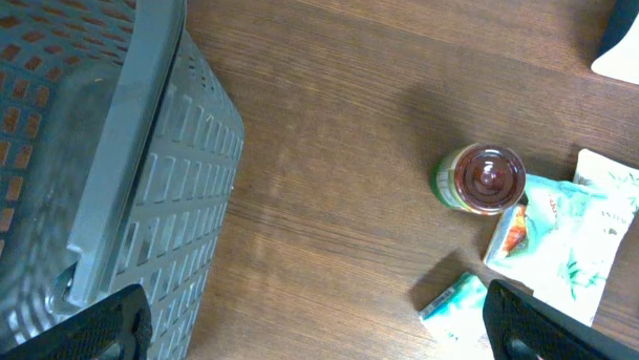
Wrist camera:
The distance from the camera to the spot at column 169, row 113 is 18 cm.
Between the spot at column 417, row 59 and the spot at column 72, row 351, the one lying at greater depth is the spot at column 417, row 59.
As the crow flies, the spot at column 227, row 251 to the spot at column 191, row 122 is 23 cm.
